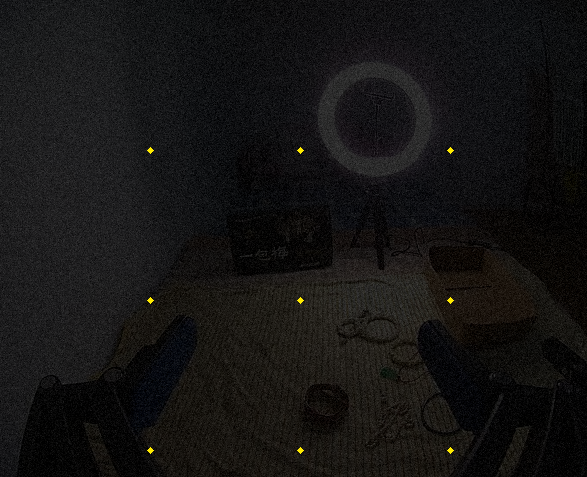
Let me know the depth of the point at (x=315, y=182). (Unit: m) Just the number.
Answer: 1.355
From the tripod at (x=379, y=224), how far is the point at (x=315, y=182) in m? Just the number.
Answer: 0.788
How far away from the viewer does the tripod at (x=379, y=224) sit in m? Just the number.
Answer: 0.615
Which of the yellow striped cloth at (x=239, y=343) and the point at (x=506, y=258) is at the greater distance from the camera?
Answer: point at (x=506, y=258)
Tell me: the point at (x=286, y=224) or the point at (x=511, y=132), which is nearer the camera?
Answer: point at (x=286, y=224)
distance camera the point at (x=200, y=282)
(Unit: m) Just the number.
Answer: 0.605
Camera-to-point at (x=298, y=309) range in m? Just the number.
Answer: 0.500
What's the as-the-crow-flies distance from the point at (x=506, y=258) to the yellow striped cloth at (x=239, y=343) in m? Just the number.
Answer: 0.695
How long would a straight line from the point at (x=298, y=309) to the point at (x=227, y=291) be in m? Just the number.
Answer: 0.166
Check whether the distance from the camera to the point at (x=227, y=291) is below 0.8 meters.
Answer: Yes
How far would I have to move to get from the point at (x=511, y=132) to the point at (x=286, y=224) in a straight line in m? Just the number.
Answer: 2.193
